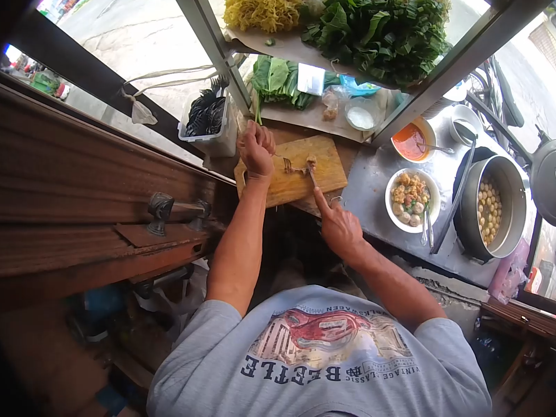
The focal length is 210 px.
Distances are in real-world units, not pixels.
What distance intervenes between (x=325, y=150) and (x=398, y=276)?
1.173 feet

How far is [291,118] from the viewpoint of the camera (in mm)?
535

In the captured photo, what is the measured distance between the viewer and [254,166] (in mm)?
383

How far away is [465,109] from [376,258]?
0.642 m

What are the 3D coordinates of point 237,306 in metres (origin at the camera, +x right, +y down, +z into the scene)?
(-0.076, 0.179, 0.358)

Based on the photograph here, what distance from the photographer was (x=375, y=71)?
0.245 meters

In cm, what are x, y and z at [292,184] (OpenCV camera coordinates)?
(3.7, -6.1, 54.1)

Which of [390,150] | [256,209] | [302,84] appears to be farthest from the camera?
[390,150]

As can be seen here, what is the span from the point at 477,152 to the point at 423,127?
0.213 m

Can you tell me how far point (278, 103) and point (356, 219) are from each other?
365 mm

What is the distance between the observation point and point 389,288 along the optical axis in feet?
1.113

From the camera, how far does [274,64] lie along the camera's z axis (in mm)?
473

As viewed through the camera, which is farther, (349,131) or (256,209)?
(349,131)

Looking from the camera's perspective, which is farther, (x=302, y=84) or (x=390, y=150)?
(x=390, y=150)

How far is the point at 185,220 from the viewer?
1.350 ft

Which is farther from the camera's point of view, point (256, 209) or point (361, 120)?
point (361, 120)

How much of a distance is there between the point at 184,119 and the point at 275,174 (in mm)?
264

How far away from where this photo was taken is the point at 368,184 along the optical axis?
542 millimetres

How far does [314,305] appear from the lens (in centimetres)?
41.0

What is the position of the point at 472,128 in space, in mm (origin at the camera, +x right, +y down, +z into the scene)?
(581, -243, 410)

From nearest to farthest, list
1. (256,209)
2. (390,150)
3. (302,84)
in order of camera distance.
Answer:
(256,209), (302,84), (390,150)

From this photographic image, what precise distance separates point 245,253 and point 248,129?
0.222m

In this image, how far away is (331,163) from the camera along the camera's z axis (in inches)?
21.08
